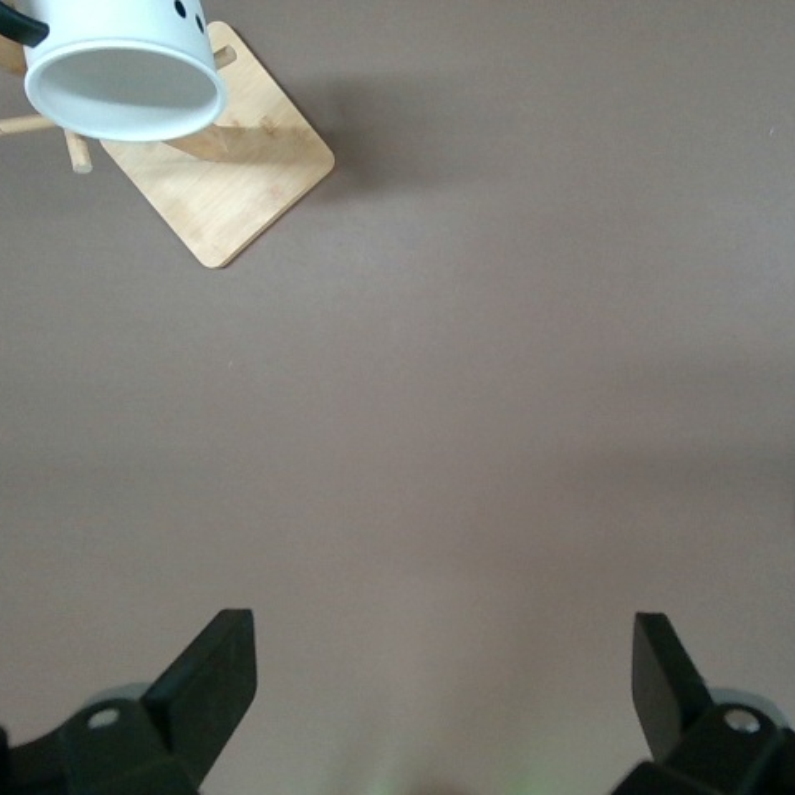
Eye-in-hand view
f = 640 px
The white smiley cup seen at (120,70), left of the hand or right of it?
Left
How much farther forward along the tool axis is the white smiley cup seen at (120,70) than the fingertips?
20.1 cm
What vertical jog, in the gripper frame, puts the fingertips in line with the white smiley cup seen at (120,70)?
Up: 22.7 cm
